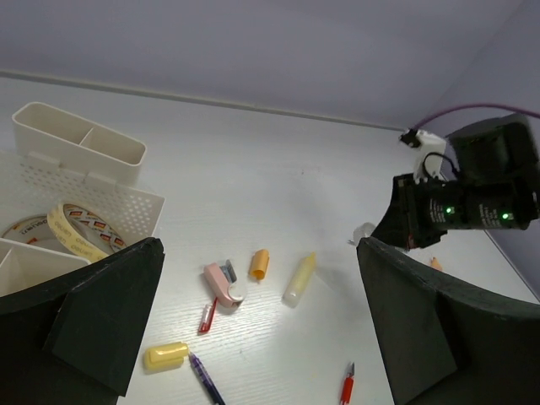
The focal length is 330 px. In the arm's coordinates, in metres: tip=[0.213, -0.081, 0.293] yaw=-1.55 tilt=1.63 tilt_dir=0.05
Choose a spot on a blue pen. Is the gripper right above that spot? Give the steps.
Blue pen: at (197, 366)
Spot straight below the gripper: (172, 396)
Gap right in the picture ≈ 0.021 m
Gap up in the picture ≈ 0.032 m
Picture right, in the arm's axes = (cos(yaw), sin(yaw)) = (cos(-1.55), sin(-1.55)) = (0.021, -1.000)
Picture up, in the arm's axes = (-sin(yaw), cos(yaw)) = (1.000, 0.021)
Move = gap right · picture right + gap up · picture up = 0.021 · (0.021, -1.000) + 0.032 · (1.000, 0.021) = (0.032, -0.020) m
New position = tip + move = (0.213, -0.081) + (0.032, -0.020) = (0.245, -0.101) m
Distance to move = √(0.032² + (-0.020)²) = 0.038 m
Lined up (within 0.02 m)? 0.038 ≥ 0.02, so no
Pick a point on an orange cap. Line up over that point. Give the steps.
Orange cap: at (259, 261)
Spot straight below the gripper: (172, 396)
Gap right in the picture ≈ 0.085 m
Gap up in the picture ≈ 0.178 m
Picture right, in the arm's axes = (cos(yaw), sin(yaw)) = (cos(-1.55), sin(-1.55)) = (0.021, -1.000)
Picture up, in the arm's axes = (-sin(yaw), cos(yaw)) = (1.000, 0.021)
Move = gap right · picture right + gap up · picture up = 0.085 · (0.021, -1.000) + 0.178 · (1.000, 0.021) = (0.180, -0.081) m
New position = tip + move = (0.213, -0.081) + (0.180, -0.081) = (0.393, -0.162) m
Distance to move = √(0.180² + (-0.081)²) = 0.197 m
Lined up already (within 0.02 m)? 0.197 ≥ 0.02, so no
